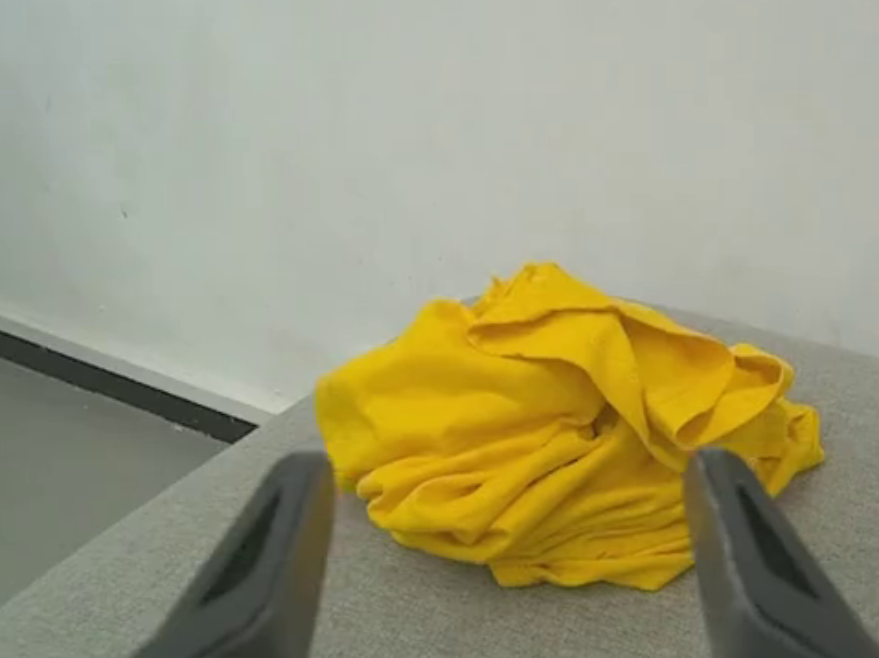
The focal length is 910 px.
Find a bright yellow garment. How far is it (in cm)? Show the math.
Pixel: (519, 421)
Opposite edges: (502, 584), (619, 302)
Apparent size = √((619 - 502)² + (584 - 302)²) = 305 px
Real size ≈ 11.1 cm
Distance = focal length × real size / apparent size = 910 × 11.1 / 305 = 33.1 cm
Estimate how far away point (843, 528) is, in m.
0.361
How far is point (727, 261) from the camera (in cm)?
72.1
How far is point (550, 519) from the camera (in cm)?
31.4
